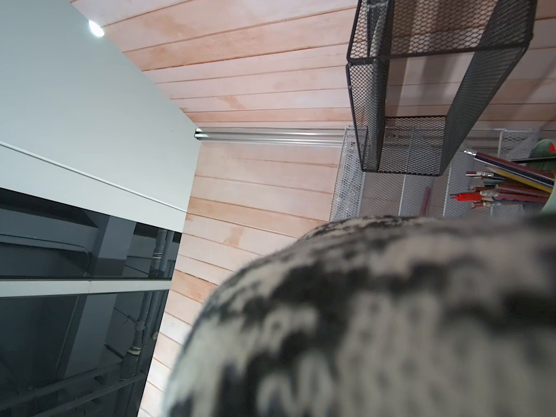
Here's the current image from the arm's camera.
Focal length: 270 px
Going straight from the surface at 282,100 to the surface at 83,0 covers 47 cm.
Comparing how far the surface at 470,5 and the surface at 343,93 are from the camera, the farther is the surface at 343,93.
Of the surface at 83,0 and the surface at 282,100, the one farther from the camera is the surface at 282,100.
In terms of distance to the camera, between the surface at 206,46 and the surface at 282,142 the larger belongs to the surface at 282,142.
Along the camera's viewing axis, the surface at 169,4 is 44 cm out.
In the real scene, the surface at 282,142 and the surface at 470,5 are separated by 52 cm, point to point.
